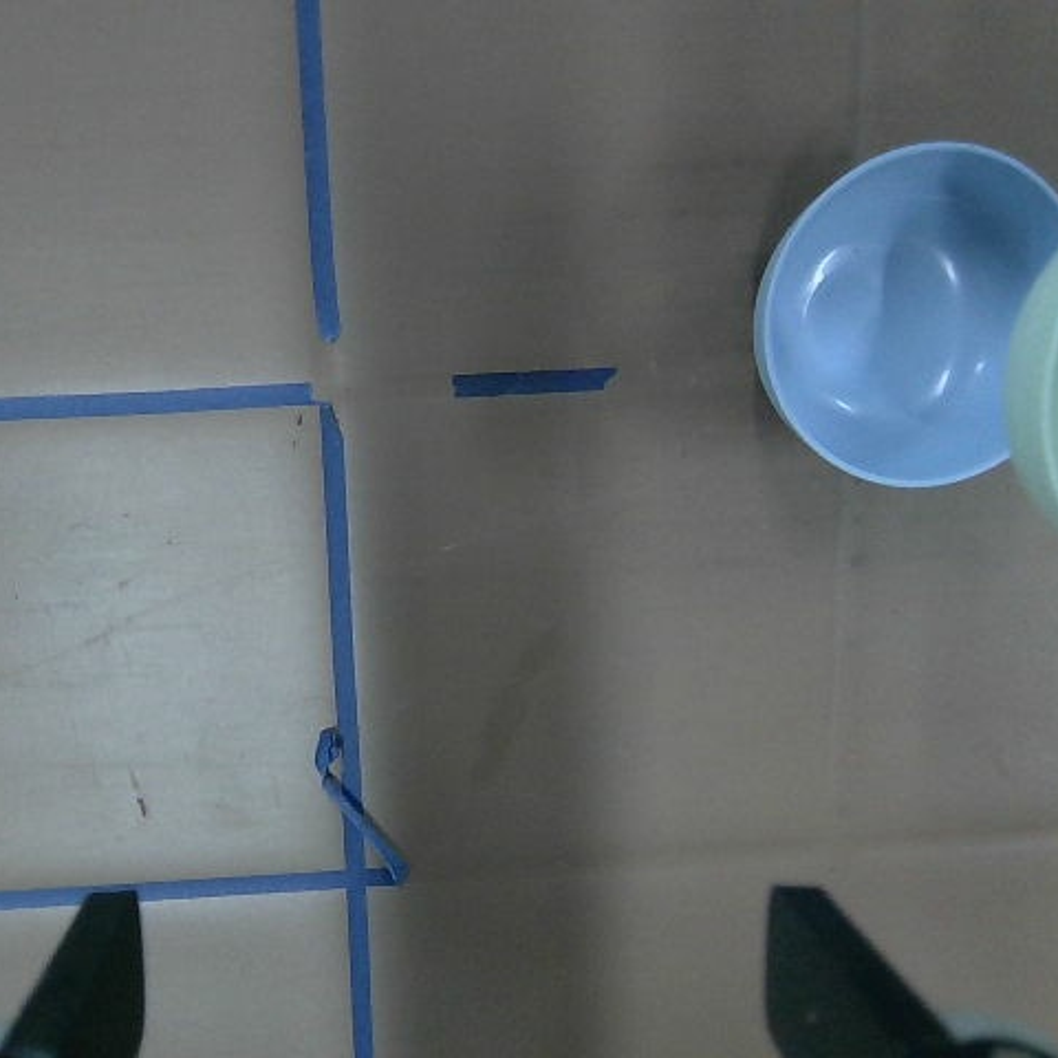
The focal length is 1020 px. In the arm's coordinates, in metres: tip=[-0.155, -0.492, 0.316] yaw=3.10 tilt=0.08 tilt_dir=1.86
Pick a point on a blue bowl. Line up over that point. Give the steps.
Blue bowl: at (893, 314)
Where the gripper would land: (389, 531)
Offset right in the image ≈ 0.225 m
Offset up in the image ≈ 0.097 m
Image right, in the arm's axes = (cos(yaw), sin(yaw)) = (cos(3.10), sin(3.10)) = (-0.999, 0.042)
Image up, in the arm's axes = (-sin(yaw), cos(yaw)) = (-0.042, -0.999)
Move = offset right × image right + offset up × image up = 0.225 × (-0.999, 0.042) + 0.097 × (-0.042, -0.999) = (-0.229, -0.087) m
New position = tip + move = (-0.155, -0.492) + (-0.229, -0.087) = (-0.384, -0.579) m
Length of the move = √((-0.229)² + (-0.087)²) = 0.245 m
Lined up to begin with (within 0.02 m)? 0.245 ≥ 0.02, so no
